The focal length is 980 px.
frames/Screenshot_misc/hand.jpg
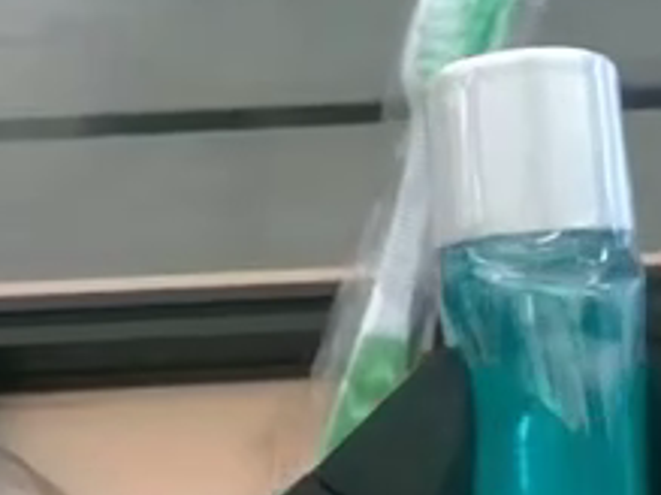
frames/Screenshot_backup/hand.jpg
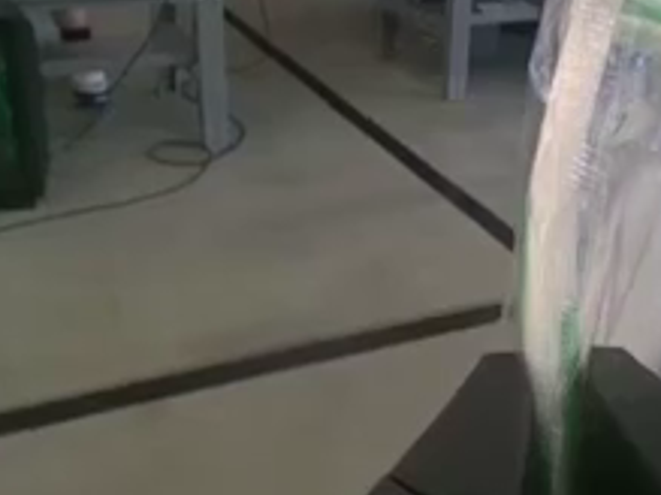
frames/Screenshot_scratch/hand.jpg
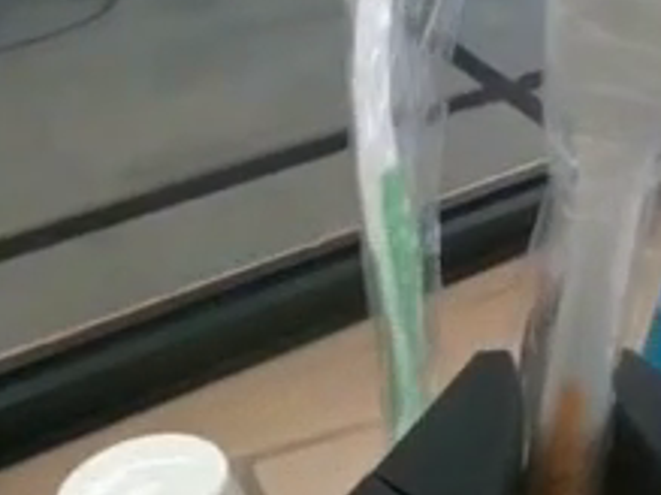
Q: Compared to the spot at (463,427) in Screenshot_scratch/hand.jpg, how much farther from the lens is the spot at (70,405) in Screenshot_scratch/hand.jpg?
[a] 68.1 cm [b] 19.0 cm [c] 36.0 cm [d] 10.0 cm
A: [b]
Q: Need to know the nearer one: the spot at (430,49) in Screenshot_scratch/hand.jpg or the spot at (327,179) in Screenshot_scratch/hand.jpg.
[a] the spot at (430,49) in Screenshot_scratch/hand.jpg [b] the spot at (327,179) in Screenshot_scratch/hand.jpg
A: [a]
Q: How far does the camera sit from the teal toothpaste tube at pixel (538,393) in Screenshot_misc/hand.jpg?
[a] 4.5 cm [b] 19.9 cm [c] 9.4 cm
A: [c]
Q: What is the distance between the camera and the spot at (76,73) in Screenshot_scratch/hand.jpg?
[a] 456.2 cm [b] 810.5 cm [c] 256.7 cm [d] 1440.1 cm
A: [c]
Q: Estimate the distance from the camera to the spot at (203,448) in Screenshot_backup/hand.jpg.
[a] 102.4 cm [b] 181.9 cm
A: [b]
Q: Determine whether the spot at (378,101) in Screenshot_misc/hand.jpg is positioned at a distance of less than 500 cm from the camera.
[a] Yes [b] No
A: [a]
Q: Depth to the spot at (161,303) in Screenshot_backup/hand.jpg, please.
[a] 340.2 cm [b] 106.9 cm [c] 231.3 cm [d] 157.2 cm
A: [c]
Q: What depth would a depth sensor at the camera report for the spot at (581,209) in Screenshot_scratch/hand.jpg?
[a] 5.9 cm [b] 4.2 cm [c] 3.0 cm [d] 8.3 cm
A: [d]
